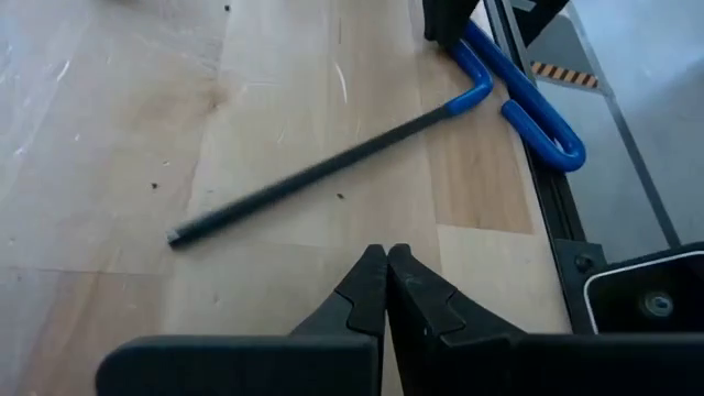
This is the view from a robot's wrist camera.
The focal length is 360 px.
### what is distance of the black frame rail located at column 561, row 221 to the camera
Reply in plain English.
The camera is 15.6 centimetres from the black frame rail located at column 561, row 221.

### Could you tell me how far apart the black frame rail located at column 561, row 221 and the point at column 383, row 158 really are? Reply in plain English.
My estimate is 8.5 centimetres.

### Who is nearer to the camera, the point at column 264, row 195 or the point at column 329, row 325? Reply in plain English.
The nearer one is the point at column 329, row 325.

### For this image, determine the depth of the point at column 653, row 244. Reply in plain English.
That's 125.3 centimetres.

### What depth does the camera see the point at column 638, row 224 at? Reply in plain English.
I'd estimate 127.9 centimetres.

